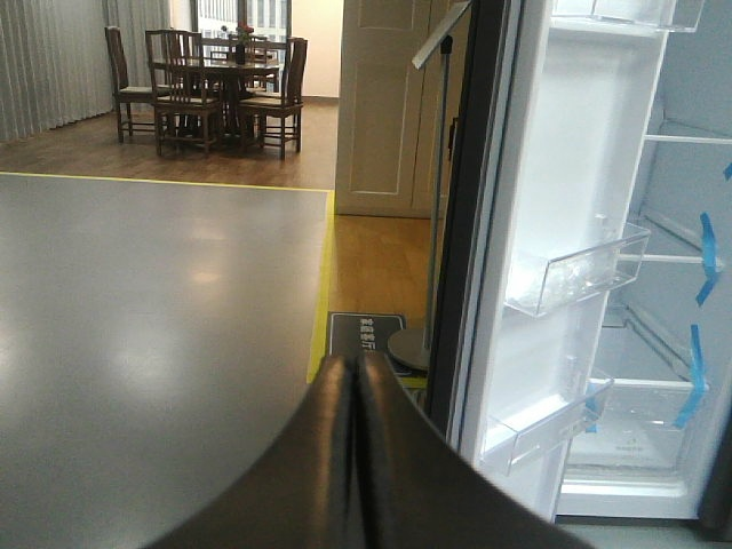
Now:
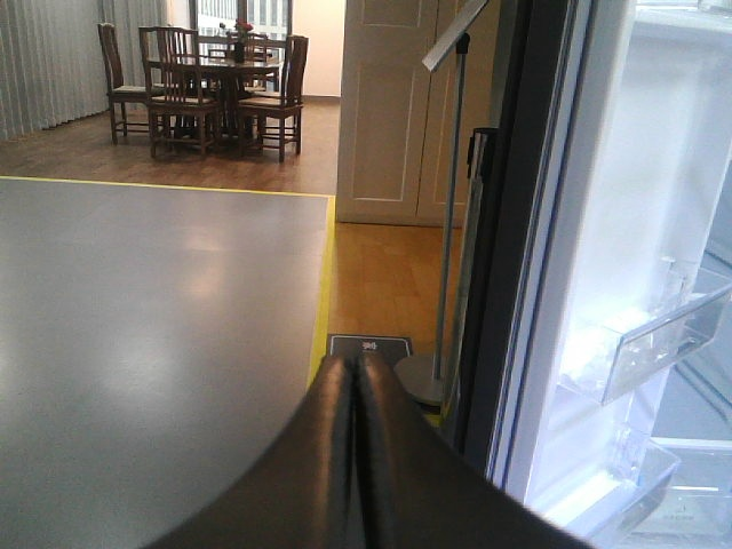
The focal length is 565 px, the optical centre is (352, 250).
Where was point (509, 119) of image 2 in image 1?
[465, 102]
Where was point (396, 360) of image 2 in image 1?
[390, 333]
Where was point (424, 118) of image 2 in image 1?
[418, 115]
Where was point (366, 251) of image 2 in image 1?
[363, 240]
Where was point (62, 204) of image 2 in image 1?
[74, 198]
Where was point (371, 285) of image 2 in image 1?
[367, 270]
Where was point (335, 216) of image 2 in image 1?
[334, 209]
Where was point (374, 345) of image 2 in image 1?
[371, 321]
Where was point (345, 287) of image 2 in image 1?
[344, 272]
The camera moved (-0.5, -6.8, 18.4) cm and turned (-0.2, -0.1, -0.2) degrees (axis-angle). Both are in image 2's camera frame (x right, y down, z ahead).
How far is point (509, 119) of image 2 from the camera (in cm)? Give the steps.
In image 1: (465, 102)
Lens distortion: small
Corrected for the turn = (465, 102) rotated by (0.2, 0.1, 0.2) degrees = (467, 100)
Parallax in x = 467 - 509 = -42 px
Pixels from centre = 467 - 352 = 115 px
Depth = (focal length * move right - pixels from centre * move ahead) / parallax = (565 * (-0.5) - 115 * 18.4) / (-42) = (-282.5 - 2116) / (-42) = -2398.5 / (-42) = 57.1 cm
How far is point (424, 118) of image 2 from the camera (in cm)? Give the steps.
In image 1: (418, 115)
Lens distortion: small
Corrected for the turn = (418, 115) rotated by (0.2, 0.1, 0.2) degrees = (420, 113)
Parallax in y = 113 - 118 = -5 px, too small to triangulate
Depth by eye ≈ 332.4 cm
